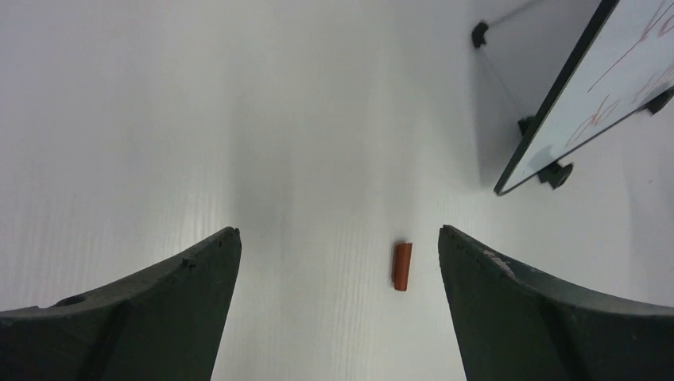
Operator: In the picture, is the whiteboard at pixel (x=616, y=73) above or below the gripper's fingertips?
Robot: In the picture, the whiteboard at pixel (x=616, y=73) is above the gripper's fingertips.
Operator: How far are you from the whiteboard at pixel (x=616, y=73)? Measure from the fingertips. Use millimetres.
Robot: Distance from the claw tips to the whiteboard is estimated at 221 millimeters.
